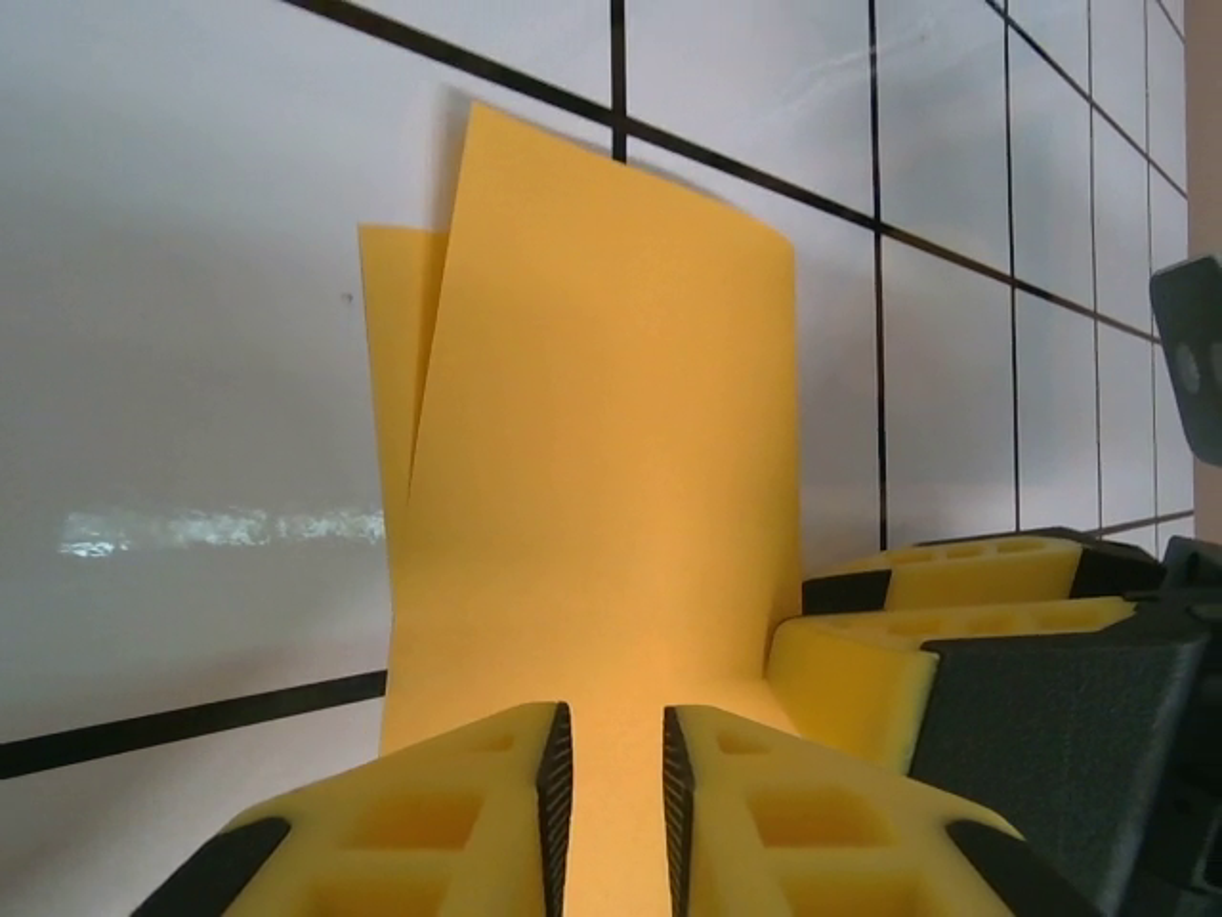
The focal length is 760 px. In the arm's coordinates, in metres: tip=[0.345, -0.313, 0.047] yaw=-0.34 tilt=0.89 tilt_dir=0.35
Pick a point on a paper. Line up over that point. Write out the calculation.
Paper: at (596, 554)
Where the gripper would land: (454, 684)
Error right in the image ≈ 0.029 m
Error up in the image ≈ 0.020 m
Image right, in the arm's axes = (cos(yaw), sin(yaw)) = (cos(-0.34), sin(-0.34)) = (0.943, -0.333)
Image up, in the arm's axes = (-sin(yaw), cos(yaw)) = (0.333, 0.943)
Move = error right * image right + error up * image up = 0.029 * (0.943, -0.333) + 0.020 * (0.333, 0.943) = (0.034, 0.009) m
Target = tip + move = (0.345, -0.313) + (0.034, 0.009) = (0.379, -0.304) m
Length of the move = sqrt(0.034^2 + 0.009^2) = 0.035 m
Lined up before moving (within 0.02 m)? 0.035 >= 0.02, so no
